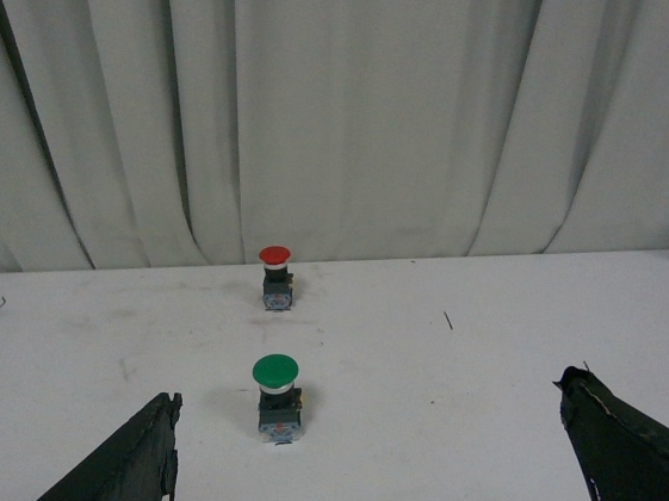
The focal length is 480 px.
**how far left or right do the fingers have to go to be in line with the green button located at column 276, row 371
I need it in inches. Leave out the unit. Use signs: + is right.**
-1.5

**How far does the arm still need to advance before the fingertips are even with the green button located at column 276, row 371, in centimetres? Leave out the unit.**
23.1

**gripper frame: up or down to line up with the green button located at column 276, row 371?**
down

